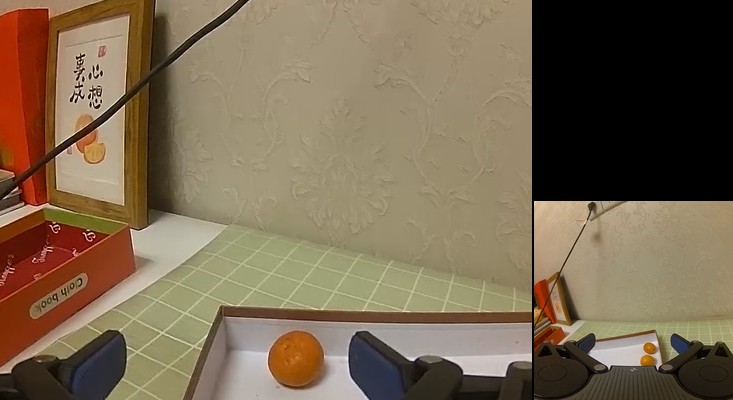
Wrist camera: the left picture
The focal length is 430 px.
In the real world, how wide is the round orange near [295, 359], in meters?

0.044 meters

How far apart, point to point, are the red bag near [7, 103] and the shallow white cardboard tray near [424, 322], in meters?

0.761 meters

